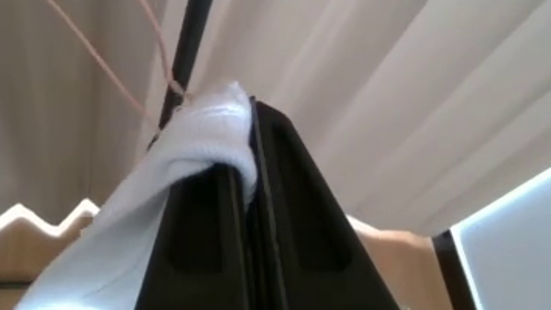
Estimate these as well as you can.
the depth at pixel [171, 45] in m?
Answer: 0.79 meters
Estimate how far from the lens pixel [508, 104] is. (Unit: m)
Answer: 1.11 meters
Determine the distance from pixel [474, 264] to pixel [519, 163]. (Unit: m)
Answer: 0.40 meters
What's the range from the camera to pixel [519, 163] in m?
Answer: 1.36 meters
